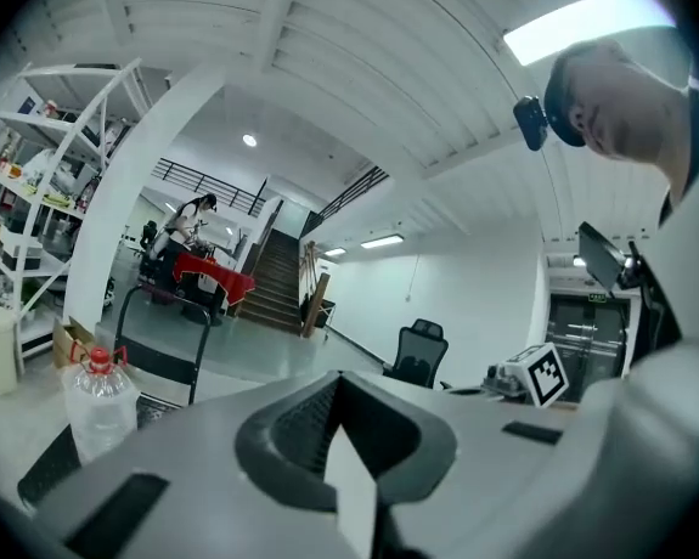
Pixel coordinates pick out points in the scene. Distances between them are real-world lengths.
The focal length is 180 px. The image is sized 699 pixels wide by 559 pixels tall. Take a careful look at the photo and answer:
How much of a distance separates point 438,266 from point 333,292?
350.4 centimetres

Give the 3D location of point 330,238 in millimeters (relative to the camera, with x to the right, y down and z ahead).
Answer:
(-523, -1108, 4874)

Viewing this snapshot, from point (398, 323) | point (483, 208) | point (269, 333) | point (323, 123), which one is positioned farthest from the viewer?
point (398, 323)

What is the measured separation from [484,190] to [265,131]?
6714 mm

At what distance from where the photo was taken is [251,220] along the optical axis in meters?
6.004

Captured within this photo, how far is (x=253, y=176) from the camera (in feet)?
20.944

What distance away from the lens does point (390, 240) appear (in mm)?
3248

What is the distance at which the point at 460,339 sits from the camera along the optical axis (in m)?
2.139

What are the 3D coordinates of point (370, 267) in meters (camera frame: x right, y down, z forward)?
(0.513, -0.287, 4.521)

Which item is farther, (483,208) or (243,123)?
(243,123)

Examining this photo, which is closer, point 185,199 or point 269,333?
point 269,333

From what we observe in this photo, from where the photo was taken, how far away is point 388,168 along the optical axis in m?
1.811

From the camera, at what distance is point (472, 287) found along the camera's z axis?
224.7 cm

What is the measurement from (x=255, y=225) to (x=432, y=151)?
290.6cm

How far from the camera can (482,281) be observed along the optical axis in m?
2.159

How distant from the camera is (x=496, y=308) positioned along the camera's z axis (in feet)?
6.182

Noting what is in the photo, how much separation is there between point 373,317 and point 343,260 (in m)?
2.590

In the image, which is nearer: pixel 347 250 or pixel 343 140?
pixel 343 140

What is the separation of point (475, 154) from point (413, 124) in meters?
0.643

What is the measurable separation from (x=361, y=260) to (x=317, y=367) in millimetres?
3371

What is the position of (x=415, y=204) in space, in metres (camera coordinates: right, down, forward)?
(1.013, -1.150, 2.638)

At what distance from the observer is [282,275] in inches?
175.72

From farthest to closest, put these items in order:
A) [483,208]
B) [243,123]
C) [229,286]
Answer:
[243,123] > [483,208] > [229,286]
